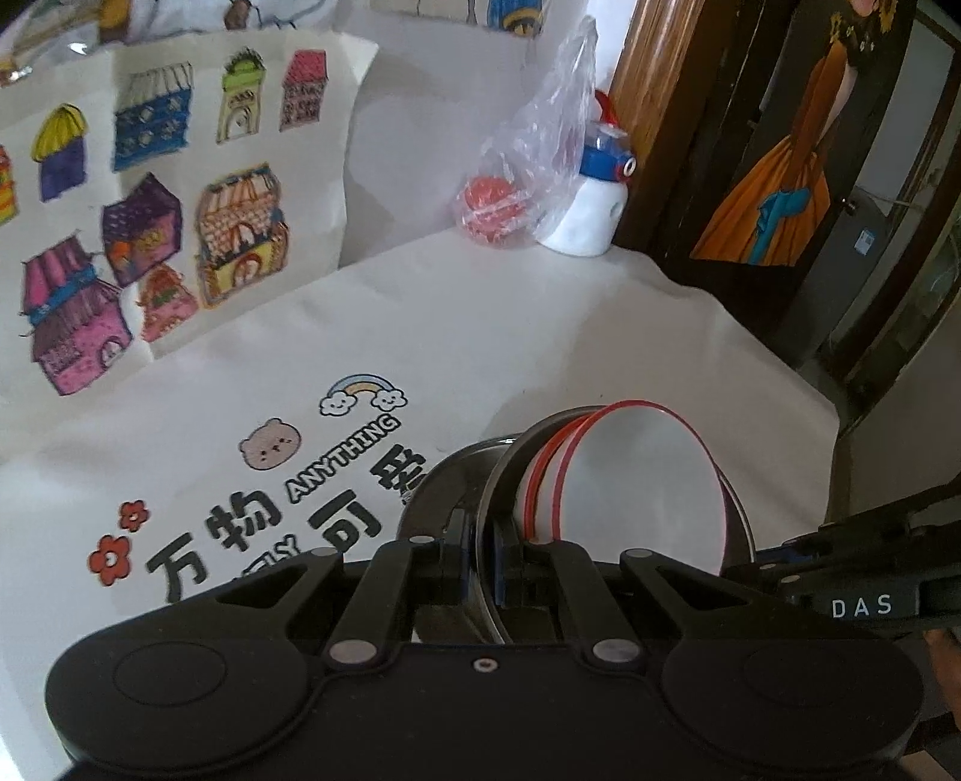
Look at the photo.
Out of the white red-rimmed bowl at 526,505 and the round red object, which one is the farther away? the round red object
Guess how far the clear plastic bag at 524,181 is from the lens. 41cm
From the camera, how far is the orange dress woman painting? 83cm
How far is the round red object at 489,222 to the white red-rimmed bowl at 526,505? 38cm
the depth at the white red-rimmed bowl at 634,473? 17cm
